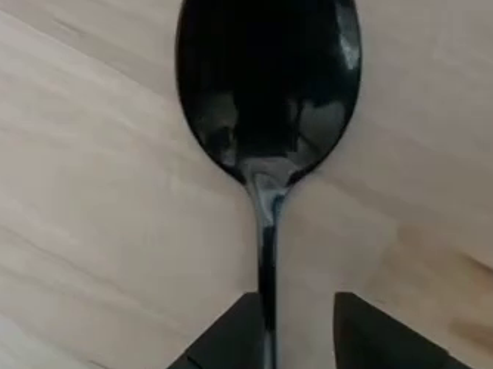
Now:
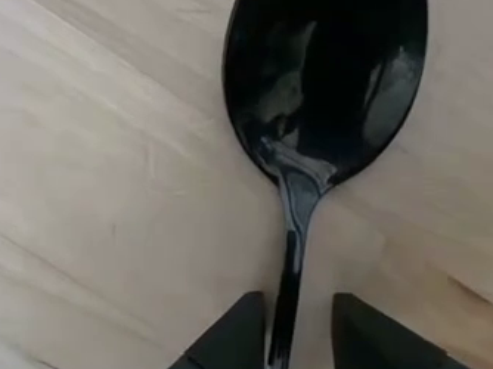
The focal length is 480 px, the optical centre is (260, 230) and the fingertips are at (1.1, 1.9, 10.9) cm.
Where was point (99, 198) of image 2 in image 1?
[122, 207]
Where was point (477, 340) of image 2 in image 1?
out of view
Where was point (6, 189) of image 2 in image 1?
[42, 207]
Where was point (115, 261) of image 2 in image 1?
[141, 264]
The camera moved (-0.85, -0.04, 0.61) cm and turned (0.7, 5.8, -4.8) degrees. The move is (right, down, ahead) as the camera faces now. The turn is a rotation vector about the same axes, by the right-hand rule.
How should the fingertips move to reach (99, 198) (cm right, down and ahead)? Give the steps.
Same point in image 1: (122, 207)
Lens distortion: small
Corrected for the turn = (122, 207) rotated by (-0.7, -5.8, 4.8) degrees = (70, 198)
Parallax in x = 70 - 99 = -29 px
Pixels from centre = 70 - 260 = -190 px
Depth = (focal length * move right - pixels from centre * move ahead) / parallax = (480 * (-0.85) - (-190) * 0.61) / (-29) = (-408 - (-115.9)) / (-29) = -292.1 / (-29) = 10.1 cm
Right of the camera = (x - centre x) * depth / focal length = (99 - 260) * 10.1 / 480 = -3.4 cm
Down from the camera = (y - centre y) * depth / focal length = (198 - 230) * 10.1 / 480 = -0.7 cm
Offset = (right, down, depth) - fingertips = (-3.4, -0.7, 10.1) - (1.1, 1.9, 10.9) = (-4.5, -2.6, -0.8) cm
Between the fingers? no
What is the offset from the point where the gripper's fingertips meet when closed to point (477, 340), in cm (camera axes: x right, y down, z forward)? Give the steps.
Same point in image 1: out of view, so can't triangulate
Depth by eye ≈ 10.8 cm
Right of the camera = (x - centre x) * depth / focal length = (477 - 260) * 10.8 / 480 = 4.9 cm
Down from the camera = (y - centre y) * depth / focal length = (340 - 230) * 10.8 / 480 = 2.5 cm
Offset = (right, down, depth) - fingertips = (4.9, 2.5, 10.8) - (1.1, 1.9, 10.9) = (3.8, 0.6, -0.1) cm
Between the fingers? maybe
